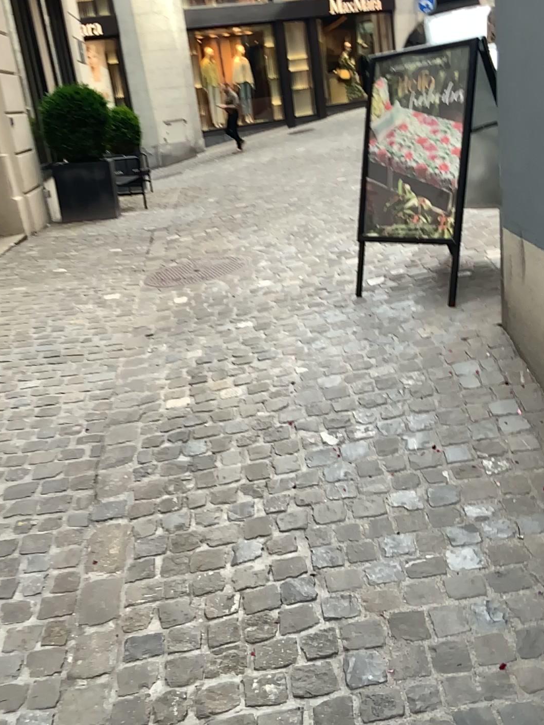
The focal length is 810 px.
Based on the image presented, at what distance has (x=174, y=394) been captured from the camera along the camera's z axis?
3.28 m

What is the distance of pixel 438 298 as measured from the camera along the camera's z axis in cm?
371

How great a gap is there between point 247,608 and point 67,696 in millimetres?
469

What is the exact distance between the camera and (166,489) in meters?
2.63

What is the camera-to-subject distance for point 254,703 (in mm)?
1786

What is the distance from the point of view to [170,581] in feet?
7.29

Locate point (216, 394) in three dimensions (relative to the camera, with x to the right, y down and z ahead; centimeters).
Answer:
(-22, 12, 321)

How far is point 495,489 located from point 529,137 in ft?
3.71

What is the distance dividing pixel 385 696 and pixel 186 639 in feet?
1.74

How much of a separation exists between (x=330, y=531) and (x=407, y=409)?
69 cm

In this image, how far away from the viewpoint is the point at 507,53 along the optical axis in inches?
105

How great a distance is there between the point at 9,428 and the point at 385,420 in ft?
4.80

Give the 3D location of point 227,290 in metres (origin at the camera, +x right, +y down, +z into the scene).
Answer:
(-0.24, -0.40, 4.48)

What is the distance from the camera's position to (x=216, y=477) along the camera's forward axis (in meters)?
2.65

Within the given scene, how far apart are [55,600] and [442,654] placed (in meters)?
1.04

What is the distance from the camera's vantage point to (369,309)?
3.73 m

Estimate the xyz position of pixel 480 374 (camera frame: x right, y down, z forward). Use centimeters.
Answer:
(76, 4, 296)

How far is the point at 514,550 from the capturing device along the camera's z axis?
82.7 inches
